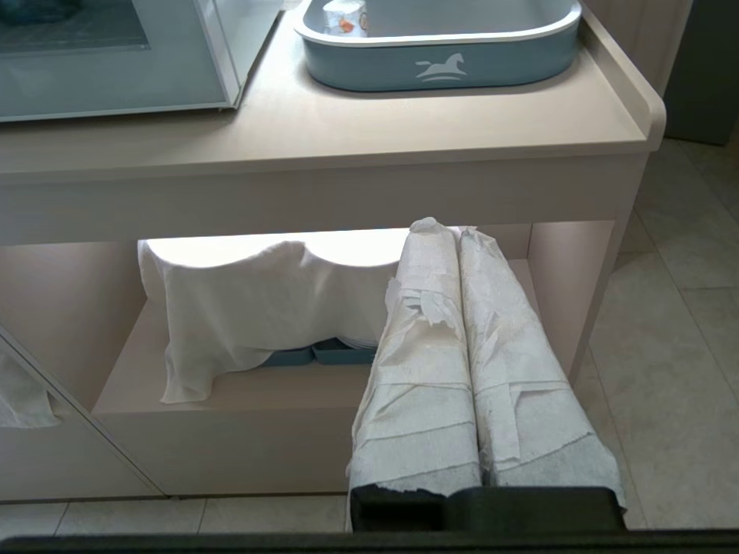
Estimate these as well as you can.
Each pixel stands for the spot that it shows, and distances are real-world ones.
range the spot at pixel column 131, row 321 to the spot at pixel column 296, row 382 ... 368 mm
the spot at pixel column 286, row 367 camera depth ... 905 mm
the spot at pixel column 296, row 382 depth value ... 884 mm
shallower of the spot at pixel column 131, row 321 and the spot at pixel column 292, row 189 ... the spot at pixel column 292, row 189
